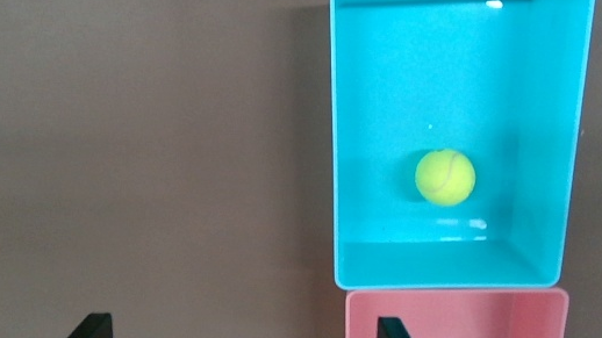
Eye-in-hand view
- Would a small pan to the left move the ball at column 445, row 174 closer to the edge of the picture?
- yes
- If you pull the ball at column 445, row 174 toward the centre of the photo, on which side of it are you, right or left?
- left
